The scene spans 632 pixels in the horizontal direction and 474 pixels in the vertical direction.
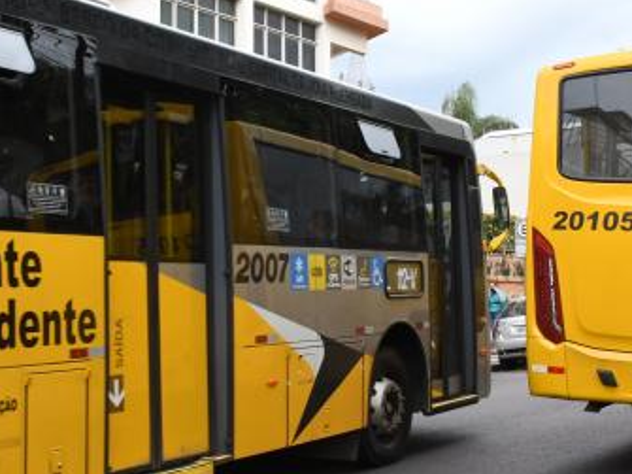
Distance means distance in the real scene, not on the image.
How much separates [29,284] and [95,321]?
22.1 inches

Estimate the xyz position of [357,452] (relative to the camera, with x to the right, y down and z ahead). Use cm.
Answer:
(33, 173, 940)

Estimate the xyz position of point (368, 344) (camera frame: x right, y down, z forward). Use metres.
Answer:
(0.42, 0.85, 9.28)

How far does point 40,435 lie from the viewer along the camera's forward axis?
5.79 m

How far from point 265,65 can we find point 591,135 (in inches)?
110

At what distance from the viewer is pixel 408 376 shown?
399 inches

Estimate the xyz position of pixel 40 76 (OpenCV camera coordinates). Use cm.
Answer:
(-143, -83, 600)

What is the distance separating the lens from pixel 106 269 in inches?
249

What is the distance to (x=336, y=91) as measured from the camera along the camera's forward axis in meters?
8.99

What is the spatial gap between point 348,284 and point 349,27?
2746 cm

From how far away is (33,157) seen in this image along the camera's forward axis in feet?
19.2

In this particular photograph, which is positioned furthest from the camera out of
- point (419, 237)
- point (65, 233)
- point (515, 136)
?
point (515, 136)

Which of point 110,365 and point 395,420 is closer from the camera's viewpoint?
point 110,365

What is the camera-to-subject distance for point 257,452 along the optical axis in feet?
25.6

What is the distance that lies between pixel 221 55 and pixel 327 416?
2830 mm

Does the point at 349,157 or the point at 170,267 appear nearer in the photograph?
the point at 170,267

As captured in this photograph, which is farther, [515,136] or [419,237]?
[515,136]

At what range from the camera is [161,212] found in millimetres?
7076

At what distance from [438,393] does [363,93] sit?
9.73 feet

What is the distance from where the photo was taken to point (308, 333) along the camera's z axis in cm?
840

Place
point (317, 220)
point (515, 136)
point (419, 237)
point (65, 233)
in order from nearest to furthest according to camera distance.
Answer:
1. point (65, 233)
2. point (317, 220)
3. point (419, 237)
4. point (515, 136)

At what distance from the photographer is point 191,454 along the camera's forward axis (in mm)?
7170

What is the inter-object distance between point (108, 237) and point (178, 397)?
1.22 meters
